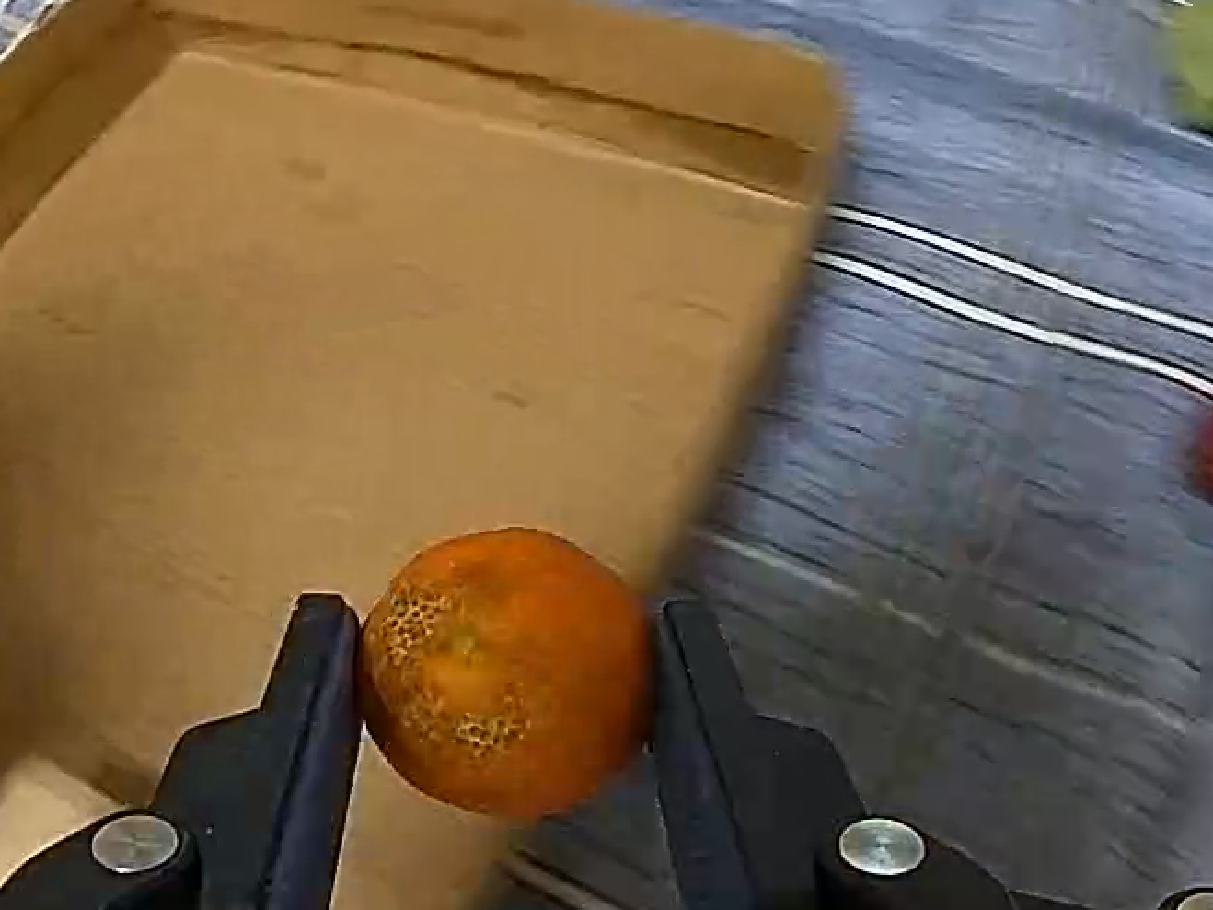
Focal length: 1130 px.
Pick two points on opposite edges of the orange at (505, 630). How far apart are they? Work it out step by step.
Actual size ≈ 2.9 cm
Endpoints: (505, 529), (505, 815)
Size in pixels = 815 - 529 = 286 px
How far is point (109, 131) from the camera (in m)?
0.308
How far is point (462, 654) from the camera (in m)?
0.104
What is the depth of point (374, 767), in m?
0.185
